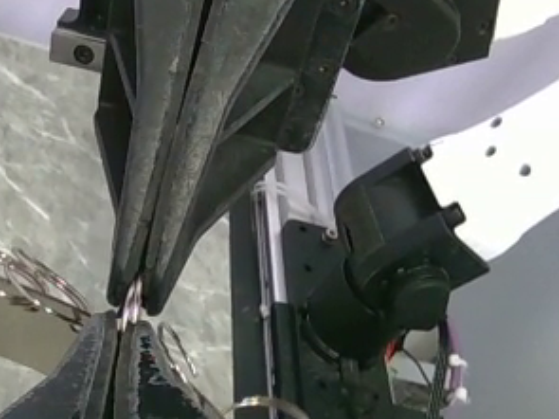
Tell me the distance from the viewpoint to the spot at (516, 148). Use meters.
0.427
Please report the distance between the lens and the spot at (516, 82). Use meters.
0.770
Can you tell if the spot at (270, 99) is more than 0.1 metres away from the camera?
yes
Between the spot at (143, 279) and the spot at (516, 148), what's the distance, in meters?
0.325
Is the spot at (169, 330) less than 0.7 metres out from the lens?
yes
What distance is there between the spot at (97, 184) and the spot at (516, 82), in meters?
0.437
